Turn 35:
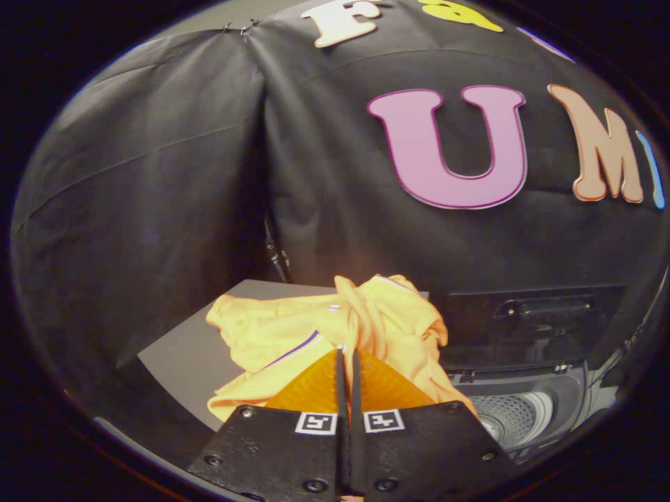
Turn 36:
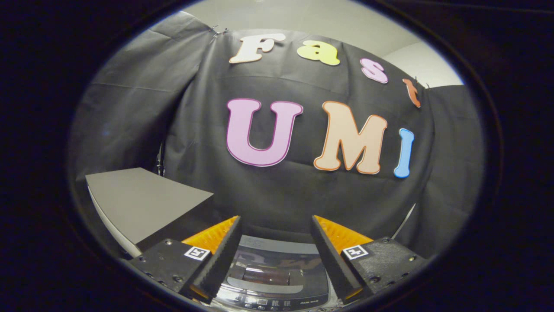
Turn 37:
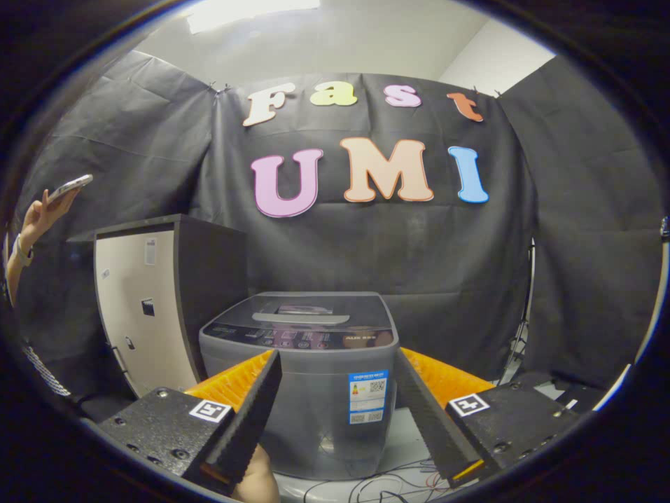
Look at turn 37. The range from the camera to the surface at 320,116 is 838 millimetres.
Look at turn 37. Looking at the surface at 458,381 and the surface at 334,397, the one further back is the surface at 334,397.
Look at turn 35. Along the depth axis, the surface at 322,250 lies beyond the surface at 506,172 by 247 millimetres.
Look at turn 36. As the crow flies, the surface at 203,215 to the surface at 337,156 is 494 millimetres.
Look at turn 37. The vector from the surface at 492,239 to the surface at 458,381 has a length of 868 millimetres.
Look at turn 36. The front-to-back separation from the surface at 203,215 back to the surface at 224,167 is 260 millimetres.
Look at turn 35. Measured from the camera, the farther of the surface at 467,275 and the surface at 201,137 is the surface at 467,275.
